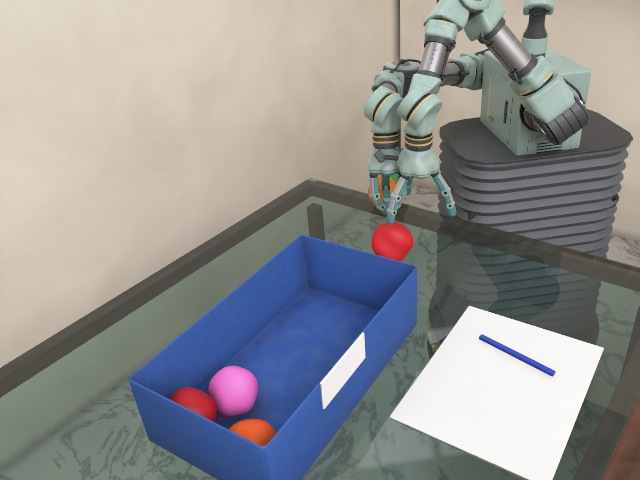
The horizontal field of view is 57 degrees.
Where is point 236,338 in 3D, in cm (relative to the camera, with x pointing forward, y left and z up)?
(112.1, 16.0, -18.8)

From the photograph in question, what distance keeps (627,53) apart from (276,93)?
1.443 metres

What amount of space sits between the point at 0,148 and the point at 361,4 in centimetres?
175.4

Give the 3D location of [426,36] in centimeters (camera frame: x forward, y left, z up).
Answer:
(124.3, -22.6, 43.1)

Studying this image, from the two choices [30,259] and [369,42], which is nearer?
[30,259]

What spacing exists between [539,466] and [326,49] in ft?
6.957

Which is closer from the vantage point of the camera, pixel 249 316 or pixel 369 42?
pixel 249 316

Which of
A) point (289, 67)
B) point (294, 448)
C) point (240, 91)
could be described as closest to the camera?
point (294, 448)

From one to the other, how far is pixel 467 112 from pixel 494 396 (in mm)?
2209

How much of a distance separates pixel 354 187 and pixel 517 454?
2.290m

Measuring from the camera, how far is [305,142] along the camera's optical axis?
8.759 feet

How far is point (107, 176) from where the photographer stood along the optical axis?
190.4cm

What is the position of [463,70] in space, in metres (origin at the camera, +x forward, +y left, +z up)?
(1.655, -0.405, 0.478)

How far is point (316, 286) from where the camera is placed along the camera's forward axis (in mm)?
1287

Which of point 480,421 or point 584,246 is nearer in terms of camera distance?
point 480,421

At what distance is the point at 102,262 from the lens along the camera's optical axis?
6.492 ft

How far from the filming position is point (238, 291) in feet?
3.583

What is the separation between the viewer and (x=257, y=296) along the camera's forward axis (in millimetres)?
1148

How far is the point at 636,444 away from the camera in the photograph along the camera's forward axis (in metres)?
0.946

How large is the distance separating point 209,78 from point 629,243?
2.009m

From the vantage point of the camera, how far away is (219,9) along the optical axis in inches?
81.84

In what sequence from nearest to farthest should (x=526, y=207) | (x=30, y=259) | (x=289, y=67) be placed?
(x=526, y=207) < (x=30, y=259) < (x=289, y=67)

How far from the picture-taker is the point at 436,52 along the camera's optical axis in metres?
1.227
